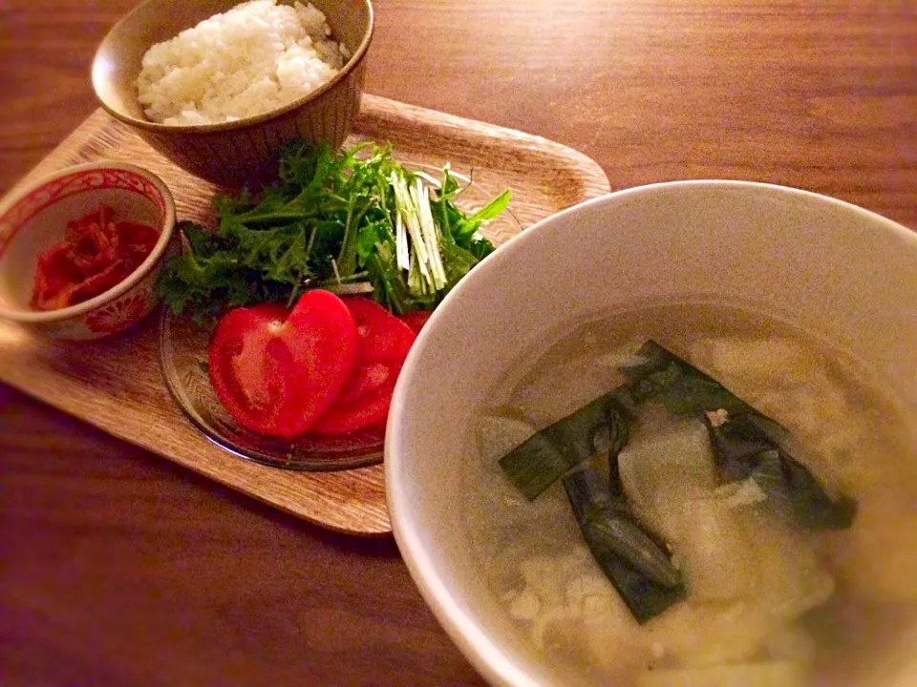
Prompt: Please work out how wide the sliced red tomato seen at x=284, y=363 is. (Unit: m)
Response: 0.067 meters

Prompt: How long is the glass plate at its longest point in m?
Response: 0.162 meters

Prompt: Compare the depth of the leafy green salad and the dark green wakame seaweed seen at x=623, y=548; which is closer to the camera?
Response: the dark green wakame seaweed

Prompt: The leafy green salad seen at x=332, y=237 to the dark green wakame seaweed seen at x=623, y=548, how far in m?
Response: 0.236 meters

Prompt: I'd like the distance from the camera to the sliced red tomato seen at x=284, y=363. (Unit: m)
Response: 0.464 meters

